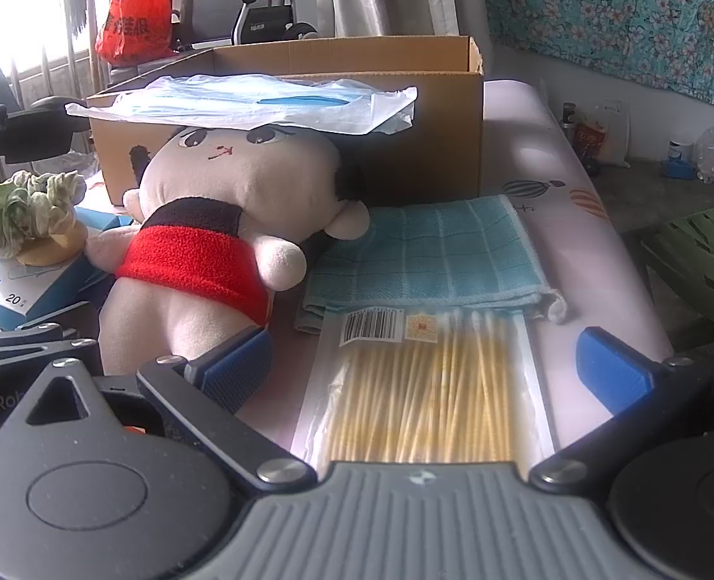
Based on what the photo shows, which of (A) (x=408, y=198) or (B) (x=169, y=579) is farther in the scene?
(A) (x=408, y=198)

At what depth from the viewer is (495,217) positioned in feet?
1.111

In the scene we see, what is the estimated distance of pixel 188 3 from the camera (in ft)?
4.777

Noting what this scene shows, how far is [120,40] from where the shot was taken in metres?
1.164

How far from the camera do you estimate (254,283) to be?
237 mm

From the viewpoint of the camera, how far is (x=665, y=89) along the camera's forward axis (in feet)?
4.401

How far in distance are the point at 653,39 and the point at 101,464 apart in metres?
1.827

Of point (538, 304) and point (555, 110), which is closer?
point (538, 304)

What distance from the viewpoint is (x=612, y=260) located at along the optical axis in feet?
1.013

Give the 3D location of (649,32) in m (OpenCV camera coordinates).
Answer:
(1.004, -0.882, 1.246)

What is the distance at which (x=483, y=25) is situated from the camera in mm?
965

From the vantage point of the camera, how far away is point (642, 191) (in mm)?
1384

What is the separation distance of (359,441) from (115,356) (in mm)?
120

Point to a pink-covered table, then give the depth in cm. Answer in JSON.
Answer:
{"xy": [581, 238], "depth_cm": 33.7}

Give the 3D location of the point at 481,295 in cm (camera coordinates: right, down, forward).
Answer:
(7.3, 0.4, 27.6)

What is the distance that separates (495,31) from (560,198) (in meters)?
1.302

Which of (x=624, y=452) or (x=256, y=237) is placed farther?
(x=256, y=237)
